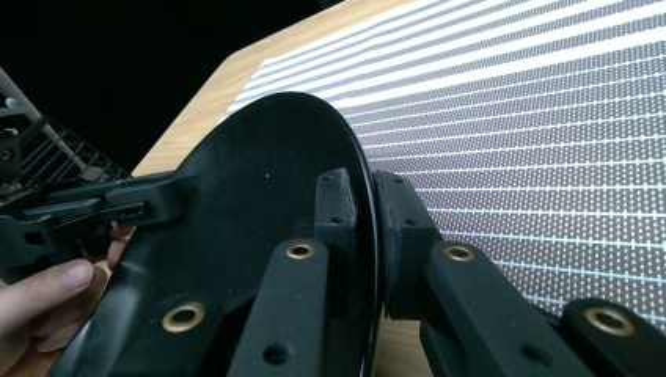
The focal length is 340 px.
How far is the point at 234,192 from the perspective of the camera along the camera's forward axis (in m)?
0.208

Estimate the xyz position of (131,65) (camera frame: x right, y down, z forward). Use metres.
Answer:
(-0.683, -0.424, 1.152)

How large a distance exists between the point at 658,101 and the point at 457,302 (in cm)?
15.9

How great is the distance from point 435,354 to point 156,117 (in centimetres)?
135.1

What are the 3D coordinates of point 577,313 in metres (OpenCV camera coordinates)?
(0.042, 0.021, 0.058)

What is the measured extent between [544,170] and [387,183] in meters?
0.099

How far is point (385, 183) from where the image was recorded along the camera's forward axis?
10.2 cm

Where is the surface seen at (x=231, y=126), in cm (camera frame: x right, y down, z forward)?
(-6.2, -4.0, 21.3)

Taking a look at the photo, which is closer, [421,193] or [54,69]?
[421,193]

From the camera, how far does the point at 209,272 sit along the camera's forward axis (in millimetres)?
197

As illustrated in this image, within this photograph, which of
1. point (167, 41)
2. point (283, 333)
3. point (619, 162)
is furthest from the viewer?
point (167, 41)

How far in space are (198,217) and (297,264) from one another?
0.166m

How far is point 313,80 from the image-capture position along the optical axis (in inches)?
14.30

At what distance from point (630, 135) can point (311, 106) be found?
0.465ft

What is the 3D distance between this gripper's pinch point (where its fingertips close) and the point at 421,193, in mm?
85

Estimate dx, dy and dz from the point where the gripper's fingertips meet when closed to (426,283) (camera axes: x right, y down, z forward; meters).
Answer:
(0.012, 0.013, -0.037)

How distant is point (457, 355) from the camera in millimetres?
65

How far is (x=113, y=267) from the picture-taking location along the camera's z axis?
0.234 meters

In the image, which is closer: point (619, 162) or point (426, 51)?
point (619, 162)

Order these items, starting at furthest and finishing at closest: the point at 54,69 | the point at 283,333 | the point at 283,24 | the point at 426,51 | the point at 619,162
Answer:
the point at 283,24, the point at 54,69, the point at 426,51, the point at 619,162, the point at 283,333

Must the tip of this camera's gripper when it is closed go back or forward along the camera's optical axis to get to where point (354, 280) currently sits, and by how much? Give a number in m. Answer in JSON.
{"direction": "back", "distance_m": 0.029}

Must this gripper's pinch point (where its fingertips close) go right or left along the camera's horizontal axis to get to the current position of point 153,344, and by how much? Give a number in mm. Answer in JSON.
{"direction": "left", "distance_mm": 37}

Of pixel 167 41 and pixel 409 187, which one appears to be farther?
pixel 167 41

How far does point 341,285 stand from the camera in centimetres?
8.2

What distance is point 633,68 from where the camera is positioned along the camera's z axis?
16.4cm

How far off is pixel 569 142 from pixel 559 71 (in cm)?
5.5

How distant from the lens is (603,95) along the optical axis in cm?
16.3
